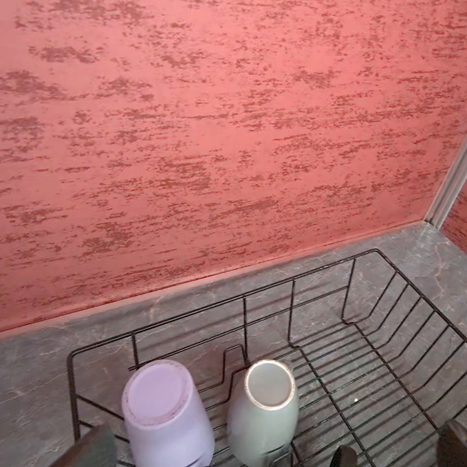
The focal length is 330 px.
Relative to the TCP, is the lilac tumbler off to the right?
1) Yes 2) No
2
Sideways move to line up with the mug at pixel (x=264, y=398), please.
left: 1.1 cm
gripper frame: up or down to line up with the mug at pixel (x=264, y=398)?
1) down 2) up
1
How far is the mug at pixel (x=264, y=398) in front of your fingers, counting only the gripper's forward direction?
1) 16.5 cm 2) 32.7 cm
1
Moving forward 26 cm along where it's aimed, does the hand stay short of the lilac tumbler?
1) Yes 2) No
2
